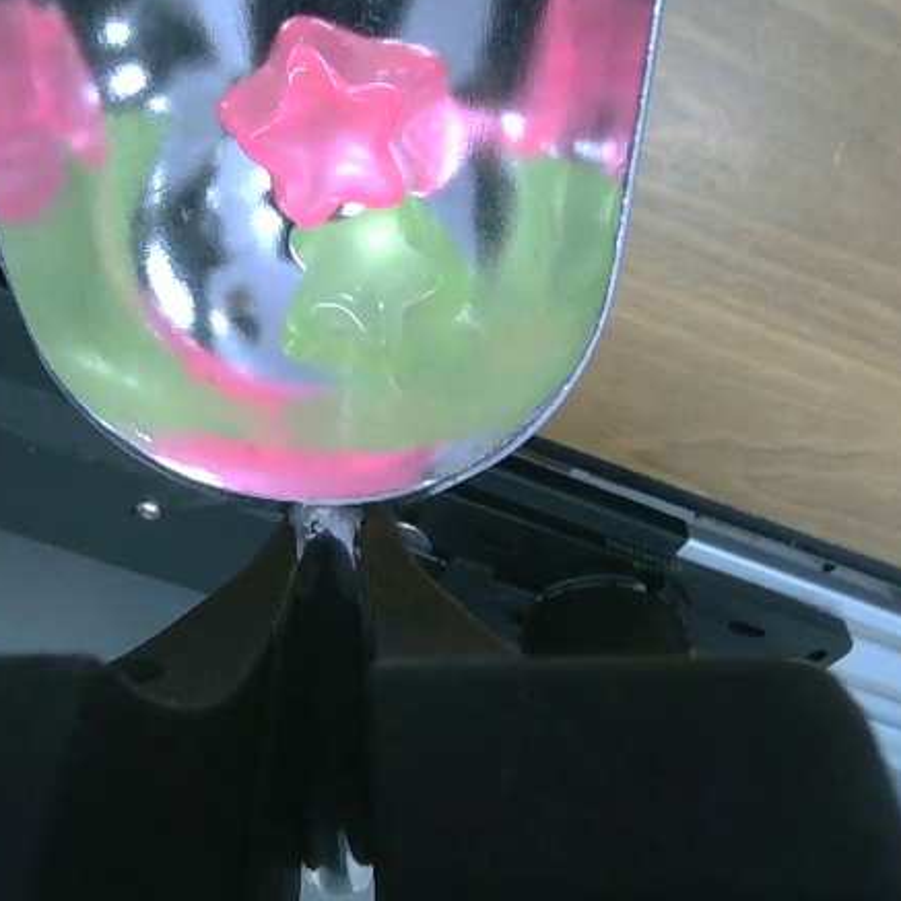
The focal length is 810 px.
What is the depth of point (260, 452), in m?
0.099
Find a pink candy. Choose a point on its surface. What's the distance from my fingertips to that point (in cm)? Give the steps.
Where the fingertips would meet: pixel (341, 517), depth ≈ 14.9 cm
Pink candy: pixel (328, 114), depth ≈ 8.8 cm
Ahead = object depth − fingertip depth = 8.8 − 14.9 = -6.1 cm
Right of the fingertips ≈ 0.1 cm
Down from the fingertips ≈ -5.2 cm
Total distance = √(ahead² + right² + down²) = √((-6.1)² + 0.1² + (-5.2)²) = 8.0 cm
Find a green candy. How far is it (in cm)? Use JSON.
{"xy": [374, 283], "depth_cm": 9.6}
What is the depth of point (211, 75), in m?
0.087
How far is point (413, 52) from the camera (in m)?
0.086
